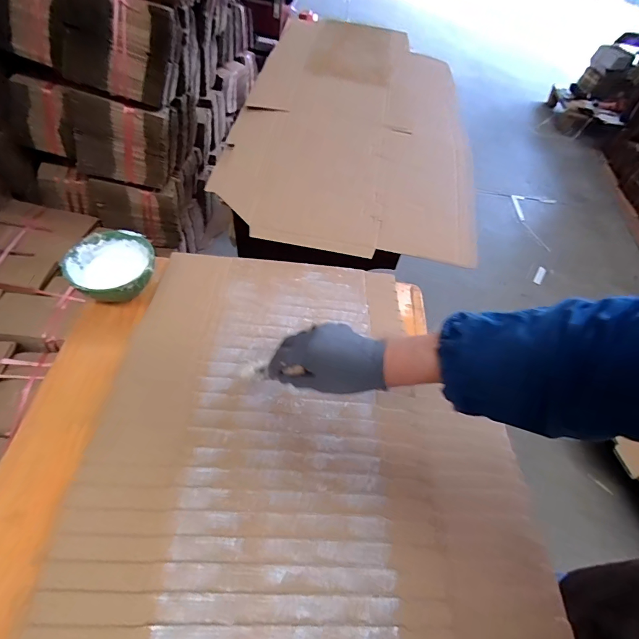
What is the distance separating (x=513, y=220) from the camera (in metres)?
2.154

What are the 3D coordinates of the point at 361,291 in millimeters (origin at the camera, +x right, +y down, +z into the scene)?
(78, -51, 700)

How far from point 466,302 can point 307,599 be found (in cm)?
175.7

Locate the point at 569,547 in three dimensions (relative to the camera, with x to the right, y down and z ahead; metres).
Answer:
(0.869, 0.792, 1.294)

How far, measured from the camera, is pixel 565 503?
1.352m

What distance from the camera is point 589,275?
6.789ft

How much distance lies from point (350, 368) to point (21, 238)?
1094 millimetres

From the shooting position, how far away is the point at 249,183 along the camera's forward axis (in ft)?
2.566

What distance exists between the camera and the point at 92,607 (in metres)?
0.365

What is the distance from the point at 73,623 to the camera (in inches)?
14.08

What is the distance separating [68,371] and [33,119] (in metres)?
0.923

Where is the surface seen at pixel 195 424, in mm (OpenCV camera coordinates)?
(-162, 138, 487)

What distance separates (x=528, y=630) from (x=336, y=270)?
0.574 meters

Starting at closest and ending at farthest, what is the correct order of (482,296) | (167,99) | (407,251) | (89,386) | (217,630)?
(217,630) → (89,386) → (407,251) → (167,99) → (482,296)

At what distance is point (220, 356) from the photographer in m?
0.565

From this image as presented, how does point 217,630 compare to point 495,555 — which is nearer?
point 217,630

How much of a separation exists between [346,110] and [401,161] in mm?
204

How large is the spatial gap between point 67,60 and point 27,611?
1152 millimetres

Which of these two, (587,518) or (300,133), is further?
(587,518)

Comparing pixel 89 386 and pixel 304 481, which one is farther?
pixel 89 386

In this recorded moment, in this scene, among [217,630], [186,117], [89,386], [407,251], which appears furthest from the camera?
[186,117]

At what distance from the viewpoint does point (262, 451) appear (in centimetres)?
47.1

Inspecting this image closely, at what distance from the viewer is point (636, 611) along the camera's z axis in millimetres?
434
